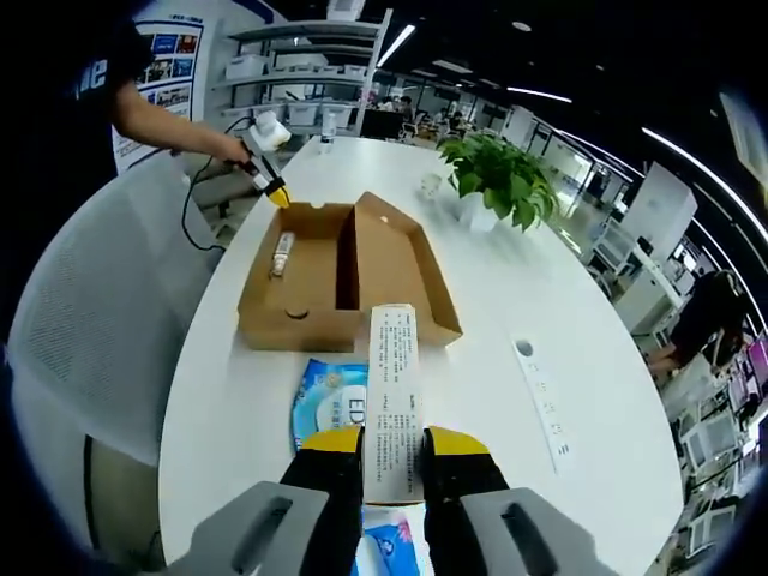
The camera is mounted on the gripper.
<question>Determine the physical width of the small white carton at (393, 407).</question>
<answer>2.6 cm</answer>
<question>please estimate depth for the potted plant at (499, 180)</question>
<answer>56.4 cm</answer>
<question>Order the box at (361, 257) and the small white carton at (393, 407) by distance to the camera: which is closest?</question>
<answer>the small white carton</answer>
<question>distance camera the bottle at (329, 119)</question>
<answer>90.5 cm</answer>
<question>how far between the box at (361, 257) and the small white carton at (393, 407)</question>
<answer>29.0 cm</answer>
